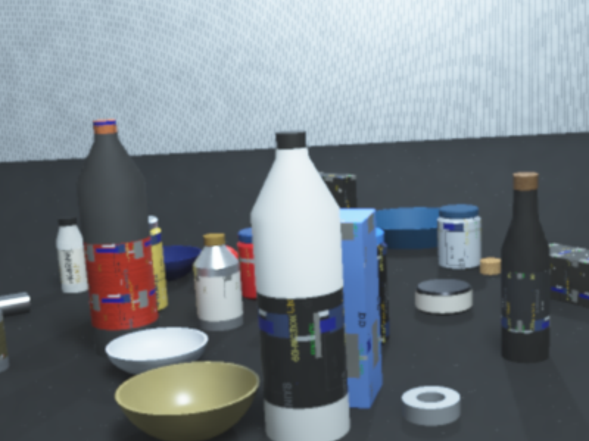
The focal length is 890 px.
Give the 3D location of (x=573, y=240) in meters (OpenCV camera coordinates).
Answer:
(0.552, 0.039, 1.731)

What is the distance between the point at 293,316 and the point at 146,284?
1.272ft

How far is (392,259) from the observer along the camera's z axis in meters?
1.661

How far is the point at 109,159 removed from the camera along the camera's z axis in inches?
45.79

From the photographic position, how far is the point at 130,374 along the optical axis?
3.713ft

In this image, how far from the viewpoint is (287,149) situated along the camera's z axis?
0.862 meters

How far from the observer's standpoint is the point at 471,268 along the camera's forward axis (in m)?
1.547

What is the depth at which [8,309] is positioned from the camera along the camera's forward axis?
1416mm

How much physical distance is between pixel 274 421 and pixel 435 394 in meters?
0.183

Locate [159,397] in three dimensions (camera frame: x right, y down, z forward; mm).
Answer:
(-148, 196, 986)

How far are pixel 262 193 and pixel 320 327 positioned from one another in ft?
0.467

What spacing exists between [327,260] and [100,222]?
0.411 meters

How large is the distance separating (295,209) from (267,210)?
0.093 ft

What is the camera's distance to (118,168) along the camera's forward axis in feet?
3.815

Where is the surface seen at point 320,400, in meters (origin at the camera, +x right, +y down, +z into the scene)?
(0.025, 0.180, 0.880)

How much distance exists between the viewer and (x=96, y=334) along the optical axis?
3.954ft

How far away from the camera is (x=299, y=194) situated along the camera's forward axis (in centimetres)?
85.2
